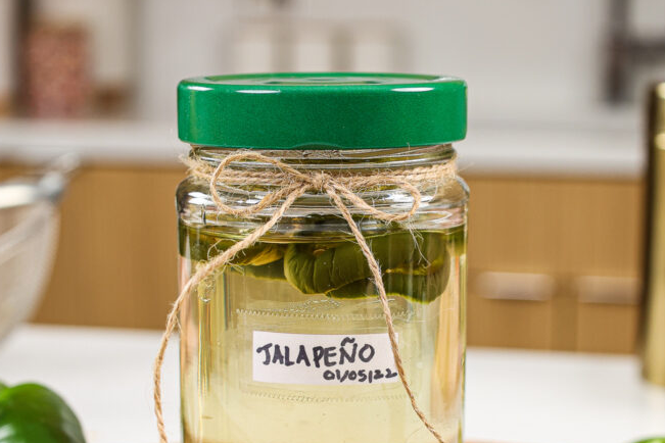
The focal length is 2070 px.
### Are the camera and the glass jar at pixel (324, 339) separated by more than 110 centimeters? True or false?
False

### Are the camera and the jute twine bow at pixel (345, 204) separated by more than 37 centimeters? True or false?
True

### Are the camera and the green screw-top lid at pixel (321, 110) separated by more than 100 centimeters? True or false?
False

